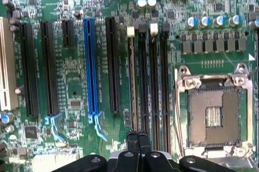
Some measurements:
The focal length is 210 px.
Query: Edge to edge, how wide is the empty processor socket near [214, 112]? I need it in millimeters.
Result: It's about 49mm across.
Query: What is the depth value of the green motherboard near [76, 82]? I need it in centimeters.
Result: Looks like 20.1cm.
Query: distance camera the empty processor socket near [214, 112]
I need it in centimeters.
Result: Its depth is about 19.8cm.
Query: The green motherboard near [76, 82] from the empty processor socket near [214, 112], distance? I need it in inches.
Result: Around 5.4in.
